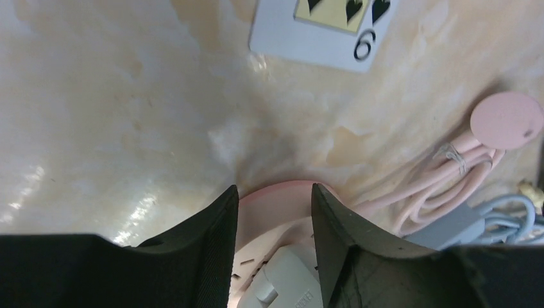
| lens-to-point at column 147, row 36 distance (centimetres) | 9.5 |
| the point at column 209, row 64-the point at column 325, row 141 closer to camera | point at column 209, row 64 |
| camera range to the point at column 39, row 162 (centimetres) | 10.7 |
